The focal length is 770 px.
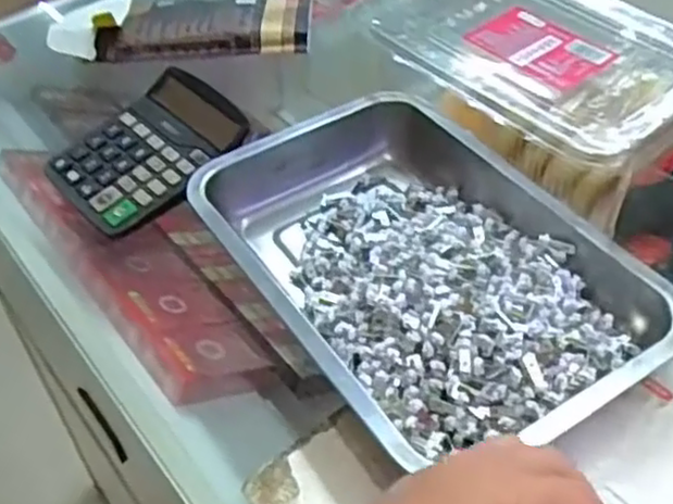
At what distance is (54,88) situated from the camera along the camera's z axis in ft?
2.53

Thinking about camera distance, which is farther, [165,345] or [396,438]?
[165,345]

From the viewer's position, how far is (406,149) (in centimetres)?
60.1

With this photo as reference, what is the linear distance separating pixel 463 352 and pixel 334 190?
19.6cm

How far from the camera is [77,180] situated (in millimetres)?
591

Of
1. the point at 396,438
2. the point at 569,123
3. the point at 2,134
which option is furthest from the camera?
the point at 2,134

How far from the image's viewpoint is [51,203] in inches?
24.77

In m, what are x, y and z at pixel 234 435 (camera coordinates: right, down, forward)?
(-0.075, 0.134, 0.557)

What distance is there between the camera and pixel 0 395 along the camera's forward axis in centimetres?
163.4

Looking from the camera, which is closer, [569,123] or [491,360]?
[491,360]

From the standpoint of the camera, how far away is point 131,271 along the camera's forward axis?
0.60m

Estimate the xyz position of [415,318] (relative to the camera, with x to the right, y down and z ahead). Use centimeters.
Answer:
(4.9, 4.1, 47.5)

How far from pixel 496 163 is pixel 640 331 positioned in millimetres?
155

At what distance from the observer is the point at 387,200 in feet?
1.93

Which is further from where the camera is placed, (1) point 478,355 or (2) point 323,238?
(2) point 323,238

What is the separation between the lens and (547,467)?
33.1 cm

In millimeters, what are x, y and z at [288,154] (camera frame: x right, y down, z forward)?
(-37, -75, 593)

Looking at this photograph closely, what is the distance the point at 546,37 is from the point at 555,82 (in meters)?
0.06

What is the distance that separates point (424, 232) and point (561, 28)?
0.21 m

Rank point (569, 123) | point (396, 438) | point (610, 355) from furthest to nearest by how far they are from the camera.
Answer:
point (569, 123) > point (610, 355) > point (396, 438)

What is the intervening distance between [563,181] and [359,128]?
0.537ft

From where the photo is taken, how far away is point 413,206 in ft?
1.90

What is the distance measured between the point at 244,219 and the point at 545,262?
0.22 meters
